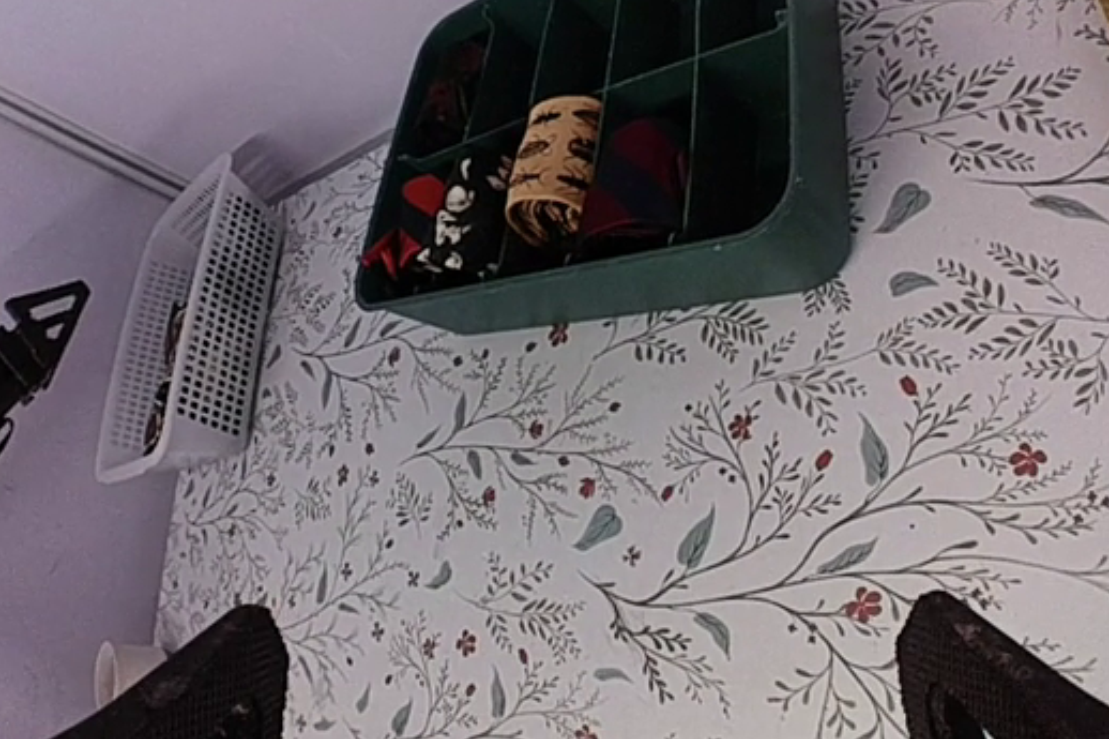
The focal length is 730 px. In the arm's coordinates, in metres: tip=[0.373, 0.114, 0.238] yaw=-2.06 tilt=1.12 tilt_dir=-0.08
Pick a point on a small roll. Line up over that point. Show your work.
Small roll: at (553, 168)
Spot straight below the gripper: (951, 617)
Error right in the picture ≈ -0.132 m
Error up in the picture ≈ 0.233 m
Picture right, in the arm's axes = (cos(yaw), sin(yaw)) = (cos(-2.06), sin(-2.06)) = (-0.470, -0.883)
Picture up, in the arm's axes = (-sin(yaw), cos(yaw)) = (0.883, -0.470)
Move = error right · picture right + error up · picture up = -0.132 · (-0.470, -0.883) + 0.233 · (0.883, -0.470) = (0.268, 0.007) m
New position = tip + move = (0.373, 0.114) + (0.268, 0.007) = (0.641, 0.121) m
Length of the move = √(0.268² + 0.007²) = 0.268 m
Lined up already (within 0.02 m)? 0.268 ≥ 0.02, so no
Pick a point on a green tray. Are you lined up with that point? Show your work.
Green tray: at (696, 39)
Spot straight below the gripper: (951, 617)
Error right in the picture ≈ -0.045 m
Error up in the picture ≈ 0.282 m
Picture right, in the arm's axes = (cos(yaw), sin(yaw)) = (cos(-2.06), sin(-2.06)) = (-0.470, -0.883)
Picture up, in the arm's axes = (-sin(yaw), cos(yaw)) = (0.883, -0.470)
Move = error right · picture right + error up · picture up = -0.045 · (-0.470, -0.883) + 0.282 · (0.883, -0.470) = (0.270, -0.093) m
New position = tip + move = (0.373, 0.114) + (0.270, -0.093) = (0.643, 0.021) m
Length of the move = √(0.270² + (-0.093)²) = 0.286 m
Lined up (within 0.02 m)? 0.286 ≥ 0.02, so no
